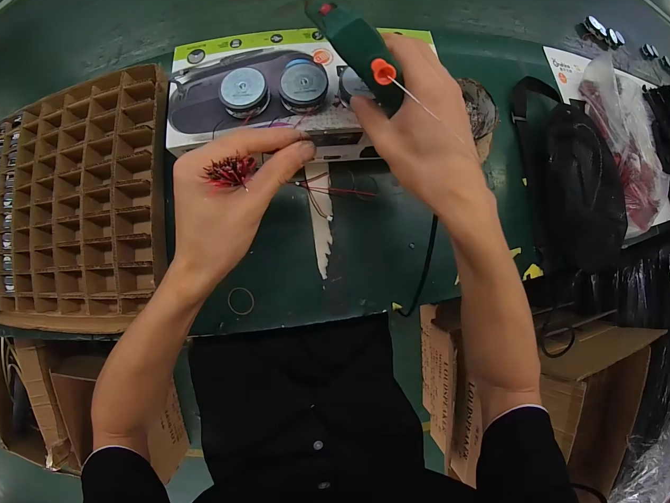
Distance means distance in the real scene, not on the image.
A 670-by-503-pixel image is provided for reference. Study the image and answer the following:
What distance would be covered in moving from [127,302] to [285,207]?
22.6cm

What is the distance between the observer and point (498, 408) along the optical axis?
0.963 ft

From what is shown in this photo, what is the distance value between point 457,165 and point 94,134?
0.436 metres

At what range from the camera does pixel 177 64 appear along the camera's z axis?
270 millimetres

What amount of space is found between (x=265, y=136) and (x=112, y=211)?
24.2 centimetres

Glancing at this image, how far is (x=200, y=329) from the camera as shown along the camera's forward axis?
1.196ft

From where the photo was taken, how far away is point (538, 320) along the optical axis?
708 millimetres

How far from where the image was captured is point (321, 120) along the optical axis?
283mm

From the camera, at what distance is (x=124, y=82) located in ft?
1.035

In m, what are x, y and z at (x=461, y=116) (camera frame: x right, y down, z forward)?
(0.089, -0.093, 0.200)

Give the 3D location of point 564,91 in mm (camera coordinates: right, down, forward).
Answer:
(427, -284, 428)

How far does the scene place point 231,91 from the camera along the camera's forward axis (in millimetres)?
252

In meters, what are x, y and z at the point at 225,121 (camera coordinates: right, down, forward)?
(-0.101, -0.120, 0.270)

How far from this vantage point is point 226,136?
8.13 inches

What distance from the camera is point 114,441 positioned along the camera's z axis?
242 mm

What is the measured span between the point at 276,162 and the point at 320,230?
17.4 centimetres
